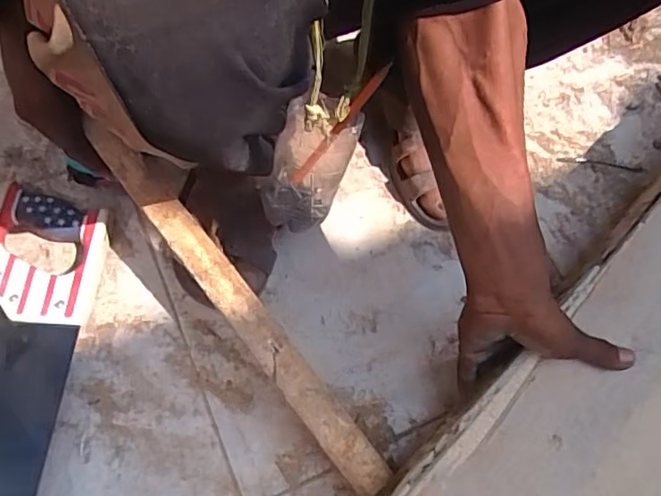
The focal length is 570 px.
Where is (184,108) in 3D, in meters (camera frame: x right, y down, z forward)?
(-0.062, -0.059, 0.240)

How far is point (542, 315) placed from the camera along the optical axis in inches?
15.99

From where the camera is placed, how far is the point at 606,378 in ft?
1.515

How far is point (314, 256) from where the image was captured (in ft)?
1.995

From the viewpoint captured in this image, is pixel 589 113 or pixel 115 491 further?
pixel 589 113

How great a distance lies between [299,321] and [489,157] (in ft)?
0.887

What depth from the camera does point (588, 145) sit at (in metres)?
0.692

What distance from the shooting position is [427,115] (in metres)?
0.403

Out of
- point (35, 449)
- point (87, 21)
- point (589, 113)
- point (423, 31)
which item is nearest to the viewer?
point (87, 21)

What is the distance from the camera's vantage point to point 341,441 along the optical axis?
18.42 inches

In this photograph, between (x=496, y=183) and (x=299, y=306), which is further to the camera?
(x=299, y=306)

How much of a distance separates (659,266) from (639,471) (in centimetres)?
17.8

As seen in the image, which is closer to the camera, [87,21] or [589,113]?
[87,21]

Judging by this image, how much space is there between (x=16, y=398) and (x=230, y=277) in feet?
0.704

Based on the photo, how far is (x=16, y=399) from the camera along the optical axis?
0.493 metres

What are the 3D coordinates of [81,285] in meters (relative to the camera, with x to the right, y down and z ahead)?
(-0.238, 0.036, 0.544)

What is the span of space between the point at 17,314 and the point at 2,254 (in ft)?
0.216

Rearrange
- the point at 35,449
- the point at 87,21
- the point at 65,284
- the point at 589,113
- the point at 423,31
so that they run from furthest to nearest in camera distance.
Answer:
the point at 589,113 > the point at 65,284 > the point at 35,449 > the point at 423,31 > the point at 87,21

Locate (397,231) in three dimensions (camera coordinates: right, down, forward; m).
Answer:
(0.075, -0.018, 0.625)

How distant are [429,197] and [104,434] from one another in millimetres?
398

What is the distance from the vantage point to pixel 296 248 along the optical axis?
1.995ft

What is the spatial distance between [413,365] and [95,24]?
44.2 centimetres

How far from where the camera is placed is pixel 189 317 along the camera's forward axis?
56.7 cm
